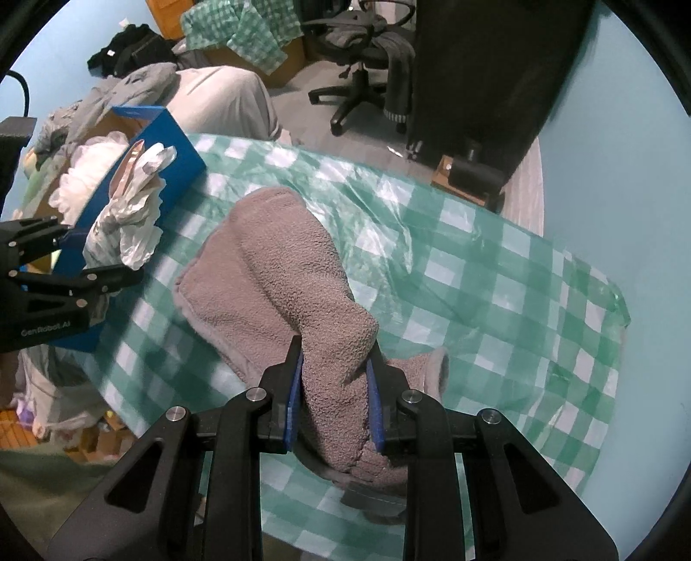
**Question:** What's the depth to the spot at pixel column 432, row 97?
[A] 72.1 cm
[B] 34.9 cm
[C] 16.9 cm
**Answer:** A

**Question:** Is the spot at pixel column 529, row 170 set back farther from the camera than the spot at pixel column 292, row 364?
[A] Yes
[B] No
**Answer:** A

**Question:** For this image, determine the depth of the spot at pixel column 357, row 83.
[A] 50.4 cm
[B] 109.0 cm
**Answer:** B

